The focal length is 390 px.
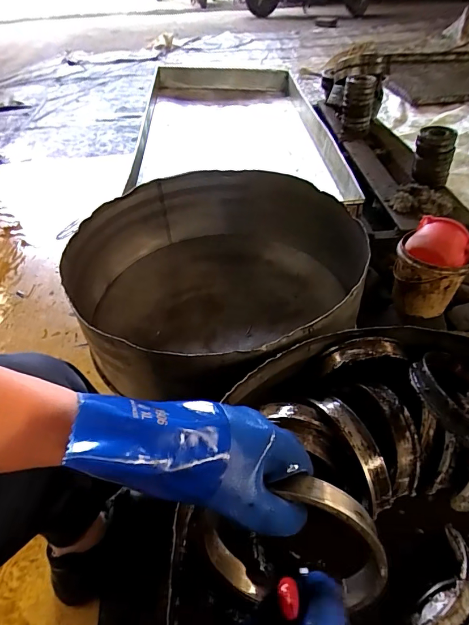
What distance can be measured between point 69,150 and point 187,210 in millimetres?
1362

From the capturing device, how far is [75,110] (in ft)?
7.912

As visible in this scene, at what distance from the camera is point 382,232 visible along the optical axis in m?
1.175

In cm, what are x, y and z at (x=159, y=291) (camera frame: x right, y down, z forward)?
(-18.6, -5.1, 96.9)

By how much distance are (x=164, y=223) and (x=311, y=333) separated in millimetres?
600

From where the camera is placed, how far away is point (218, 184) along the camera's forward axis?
1004mm

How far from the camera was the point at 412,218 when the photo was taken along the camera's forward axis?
1.171 meters

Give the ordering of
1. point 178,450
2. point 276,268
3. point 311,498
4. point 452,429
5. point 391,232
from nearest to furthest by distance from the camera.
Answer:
1. point 178,450
2. point 311,498
3. point 452,429
4. point 276,268
5. point 391,232

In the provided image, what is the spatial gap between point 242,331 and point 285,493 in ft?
1.720

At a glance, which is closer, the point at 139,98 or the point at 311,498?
the point at 311,498

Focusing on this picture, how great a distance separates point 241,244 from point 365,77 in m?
0.931

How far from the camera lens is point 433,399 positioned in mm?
467

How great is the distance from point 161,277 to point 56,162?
4.573 feet

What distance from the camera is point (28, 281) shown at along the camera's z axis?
1.294 m

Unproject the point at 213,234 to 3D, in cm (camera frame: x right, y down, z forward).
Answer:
(-5.8, -21.7, 108.9)

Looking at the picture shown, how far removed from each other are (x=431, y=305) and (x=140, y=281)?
2.386ft

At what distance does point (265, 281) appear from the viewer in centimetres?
96.9

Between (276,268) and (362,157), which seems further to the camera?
(362,157)

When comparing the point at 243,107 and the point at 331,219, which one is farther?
the point at 243,107

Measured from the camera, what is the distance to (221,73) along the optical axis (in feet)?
6.773

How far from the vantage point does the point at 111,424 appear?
28.7 centimetres

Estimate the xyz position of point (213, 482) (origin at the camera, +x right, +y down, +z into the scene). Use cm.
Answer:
(-1.7, 13.6, 31.3)

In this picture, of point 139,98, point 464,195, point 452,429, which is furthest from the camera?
point 139,98
